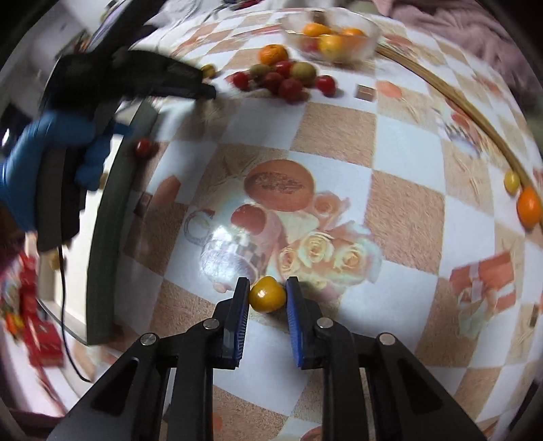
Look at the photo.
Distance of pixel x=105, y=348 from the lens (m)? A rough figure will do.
0.15 m.
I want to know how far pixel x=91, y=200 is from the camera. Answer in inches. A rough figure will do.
8 in.
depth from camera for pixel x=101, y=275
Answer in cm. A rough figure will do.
15 cm.
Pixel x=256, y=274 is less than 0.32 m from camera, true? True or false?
True.
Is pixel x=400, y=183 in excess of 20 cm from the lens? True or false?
False.
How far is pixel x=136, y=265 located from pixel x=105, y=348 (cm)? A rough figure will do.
12 cm.
